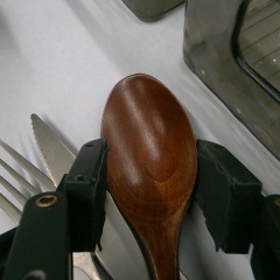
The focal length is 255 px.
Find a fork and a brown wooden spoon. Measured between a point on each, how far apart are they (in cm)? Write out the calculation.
Fork: at (6, 182), depth ≈ 12.6 cm
Brown wooden spoon: at (150, 140), depth ≈ 8.8 cm
Offset across the image ≈ 7.1 cm
Depth offset = 12.6 - 8.8 = 3.8 cm
Distance = √(offset across the image² + depth offset²) = √(7.1² + 3.8²) = 8.1 cm
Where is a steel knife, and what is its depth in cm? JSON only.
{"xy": [49, 145], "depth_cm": 12.3}
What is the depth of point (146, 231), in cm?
9.4
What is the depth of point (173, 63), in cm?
13.9
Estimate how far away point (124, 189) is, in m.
0.09
